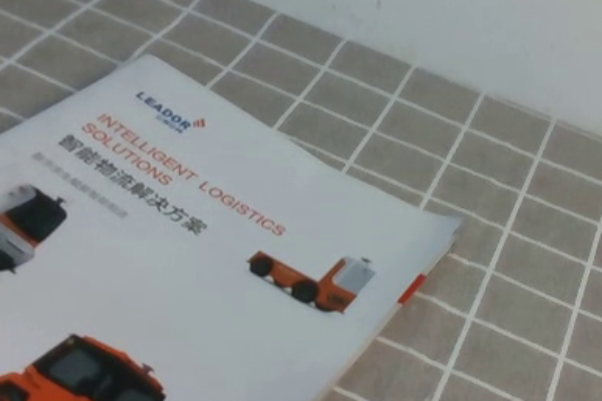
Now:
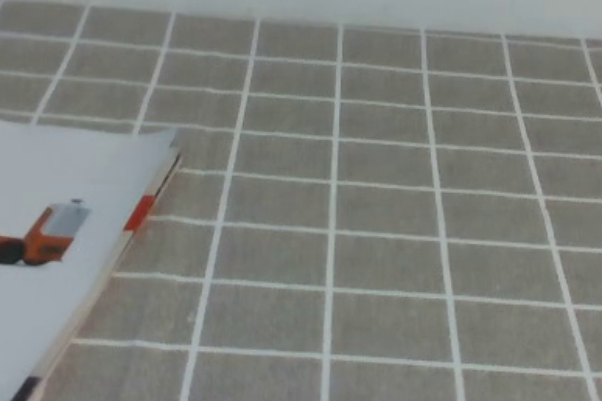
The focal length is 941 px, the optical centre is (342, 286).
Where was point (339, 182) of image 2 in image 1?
[581, 311]
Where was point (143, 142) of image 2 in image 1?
[431, 221]
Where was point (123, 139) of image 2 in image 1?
[414, 211]
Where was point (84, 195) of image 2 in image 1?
[373, 256]
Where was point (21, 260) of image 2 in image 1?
[313, 301]
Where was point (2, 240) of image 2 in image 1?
[302, 277]
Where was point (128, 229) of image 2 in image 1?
[400, 302]
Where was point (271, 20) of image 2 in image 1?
[564, 125]
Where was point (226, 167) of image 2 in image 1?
[489, 263]
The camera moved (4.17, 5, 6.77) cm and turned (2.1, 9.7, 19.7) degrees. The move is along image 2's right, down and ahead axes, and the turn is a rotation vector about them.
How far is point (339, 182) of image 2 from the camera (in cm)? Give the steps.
Match in image 1: (581, 311)
Lens distortion: small
Corrected for the turn = (581, 311) rotated by (-2.1, -9.7, -19.7) degrees = (420, 291)
Parallax in y = 291 - 182 = 109 px
Pixels from centre = 291 - 286 = 5 px
Depth = (focal length * move down - pixels from centre * move ahead) / parallax = (941 * 5 - 5 * 6.77) / 109 = (4705 - 33.85) / 109 = 4671.15 / 109 = 42.9 cm
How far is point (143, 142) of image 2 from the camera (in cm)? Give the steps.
Match in image 1: (431, 221)
Lens distortion: small
Corrected for the turn = (431, 221) rotated by (-2.1, -9.7, -19.7) degrees = (253, 256)
Parallax in y = 256 - 142 = 114 px
Pixels from centre = 256 - 286 = -30 px
Depth = (focal length * move down - pixels from centre * move ahead) / parallax = (941 * 5 - (-30) * 6.77) / 114 = (4705 - (-203.1)) / 114 = 4908.1 / 114 = 43.1 cm
